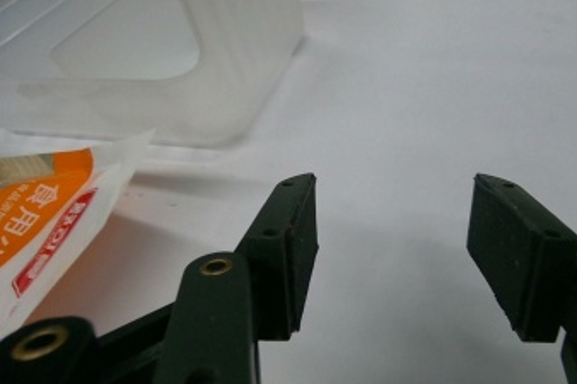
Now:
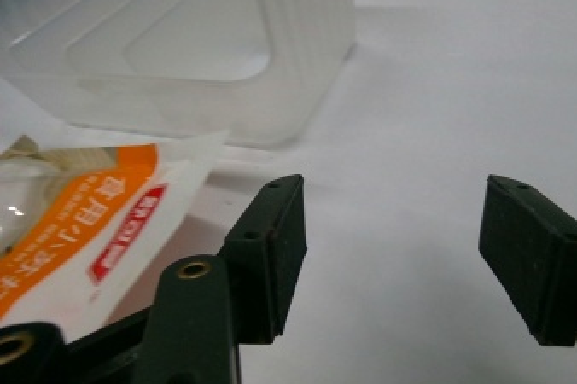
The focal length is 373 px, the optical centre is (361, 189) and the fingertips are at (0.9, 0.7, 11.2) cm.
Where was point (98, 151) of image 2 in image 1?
[34, 158]
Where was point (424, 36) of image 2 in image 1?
[373, 27]
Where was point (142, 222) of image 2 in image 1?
[68, 229]
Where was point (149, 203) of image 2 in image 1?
[77, 210]
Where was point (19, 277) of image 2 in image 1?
out of view
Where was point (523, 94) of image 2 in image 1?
[470, 82]
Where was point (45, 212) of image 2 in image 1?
out of view
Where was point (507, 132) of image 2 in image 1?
[456, 120]
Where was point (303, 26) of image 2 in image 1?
[238, 22]
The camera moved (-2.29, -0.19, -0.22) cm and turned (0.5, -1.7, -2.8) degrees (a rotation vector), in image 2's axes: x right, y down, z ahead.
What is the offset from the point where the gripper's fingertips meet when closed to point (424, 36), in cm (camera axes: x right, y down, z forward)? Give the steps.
In image 1: (373, 27)
Lens distortion: small
Corrected for the turn = (373, 27) rotated by (-0.5, 1.7, 2.8) degrees = (392, 32)
Disparity in x = 392 − 424 = -32 px
Pixels from centre = 392 − 361 = 31 px
Depth = (focal length × move right − pixels from centre × move ahead) ÷ disparity = (373 × (-2.29) − 31 × (-0.22)) ÷ (-32) = (-854.17 − (-6.82)) ÷ (-32) = -847.35 ÷ (-32) = 26.5 cm
Right of the camera = (x − centre x) × depth ÷ focal length = (424 − 361) × 26.5 ÷ 373 = 4.5 cm
Down from the camera = (y − centre y) × depth ÷ focal length = (36 − 189) × 26.5 ÷ 373 = -10.9 cm
From the fingertips = (right, down, depth) − fingertips = (4.5, -10.9, 26.5) − (0.9, 0.7, 11.2) = (3.6, -11.6, 15.3) cm
Would closing now pinch that exact spot? no
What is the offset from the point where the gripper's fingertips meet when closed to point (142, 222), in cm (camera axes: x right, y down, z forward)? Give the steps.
In image 1: (68, 229)
Lens distortion: small
Corrected for the turn = (68, 229) rotated by (-0.5, 1.7, 2.8) degrees = (84, 218)
Disparity in x = 84 − 142 = -58 px
Pixels from centre = 84 − 361 = -277 px
Depth = (focal length × move right − pixels from centre × move ahead) ÷ disparity = (373 × (-2.29) − (-277) × (-0.22)) ÷ (-58) = (-854.17 − 60.94) ÷ (-58) = -915.11 ÷ (-58) = 15.8 cm
Right of the camera = (x − centre x) × depth ÷ focal length = (142 − 361) × 15.8 ÷ 373 = -9.3 cm
Down from the camera = (y − centre y) × depth ÷ focal length = (222 − 189) × 15.8 ÷ 373 = 1.4 cm
From the fingertips = (right, down, depth) − fingertips = (-9.3, 1.4, 15.8) − (0.9, 0.7, 11.2) = (-10.2, 0.7, 4.6) cm
Would closing now pinch that exact spot? no
